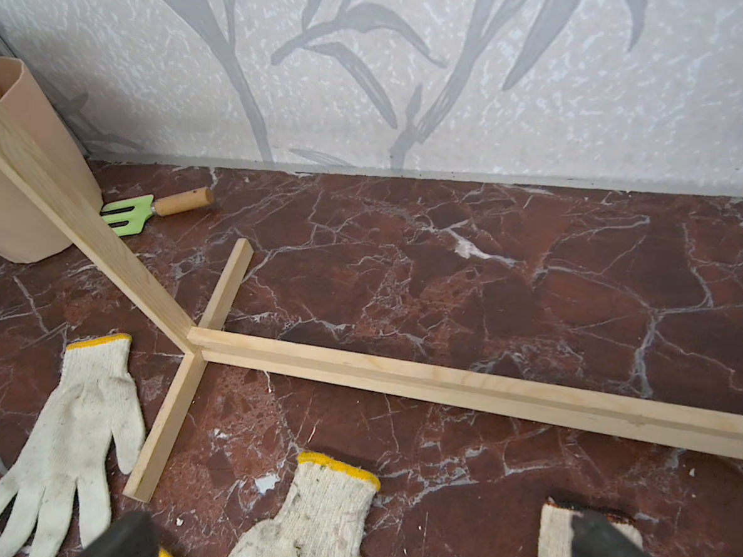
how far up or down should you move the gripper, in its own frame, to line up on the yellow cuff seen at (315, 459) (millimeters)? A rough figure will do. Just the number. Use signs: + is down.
187
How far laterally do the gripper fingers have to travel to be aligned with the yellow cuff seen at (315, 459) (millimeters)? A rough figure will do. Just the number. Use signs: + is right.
-37
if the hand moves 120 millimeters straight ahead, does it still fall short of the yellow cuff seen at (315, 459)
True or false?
True
